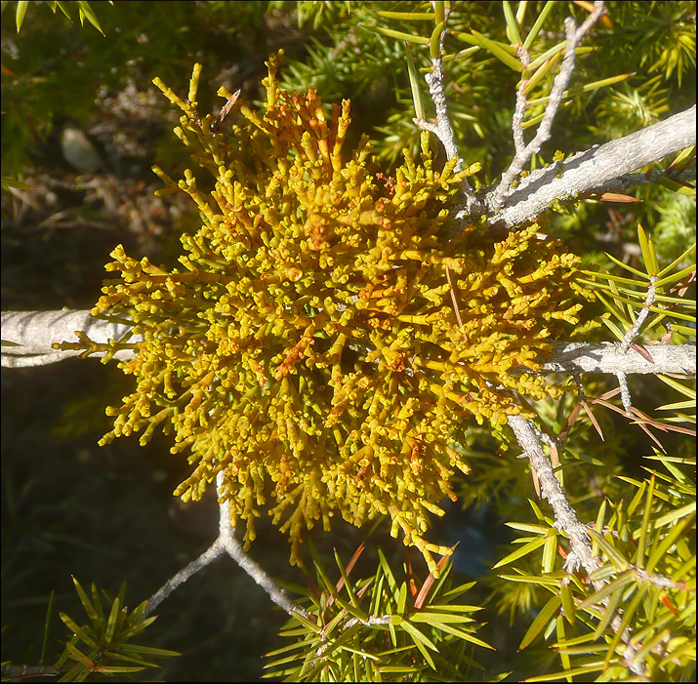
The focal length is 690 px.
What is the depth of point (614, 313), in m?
0.133
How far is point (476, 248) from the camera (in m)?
0.148
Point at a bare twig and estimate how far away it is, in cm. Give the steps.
Location: (569, 527)
Opposite edges: (516, 416), (641, 675)
Size in pixels = sqrt((641 - 516)^2 + (675 - 416)^2) = 288 px
Real size ≈ 5.5 cm
Distance from the camera = focal length * real size / size in pixels = 690 * 5.5 / 288 = 13.2 cm
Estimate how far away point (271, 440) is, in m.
0.139
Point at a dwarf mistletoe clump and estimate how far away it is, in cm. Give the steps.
Location: (331, 323)
Opposite edges: (116, 249), (507, 417)
Size in pixels = sqrt((507 - 116)^2 + (417 - 249)^2) = 426 px
Real size ≈ 8.4 cm
Distance from the camera = focal length * real size / size in pixels = 690 * 8.4 / 426 = 13.6 cm
